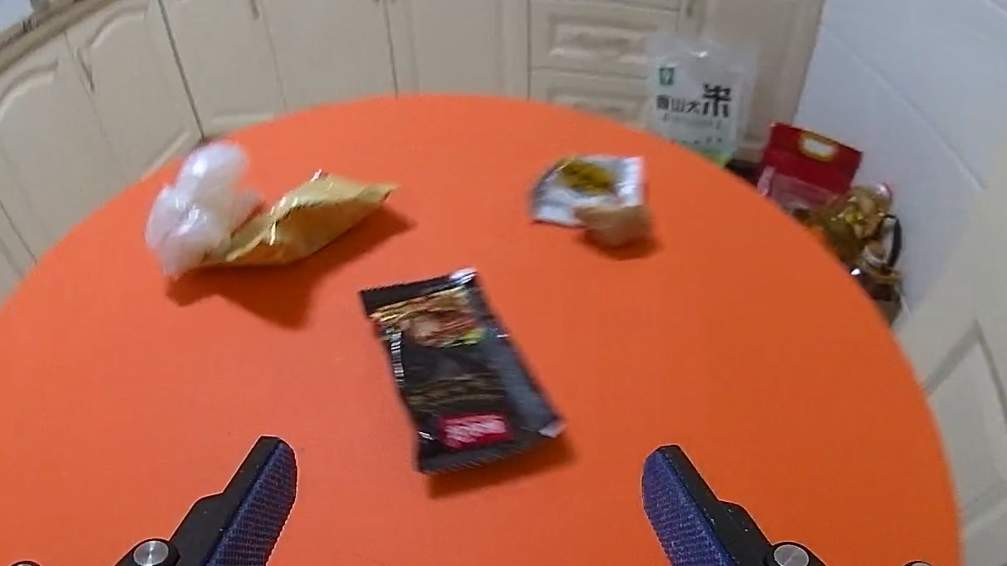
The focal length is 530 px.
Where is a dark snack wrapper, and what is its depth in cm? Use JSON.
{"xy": [475, 406], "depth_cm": 20.3}
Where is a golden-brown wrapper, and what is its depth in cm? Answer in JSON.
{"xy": [323, 208], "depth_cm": 27.0}
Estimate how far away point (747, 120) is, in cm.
140.3
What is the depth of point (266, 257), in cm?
26.9
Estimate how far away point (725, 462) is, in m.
0.185
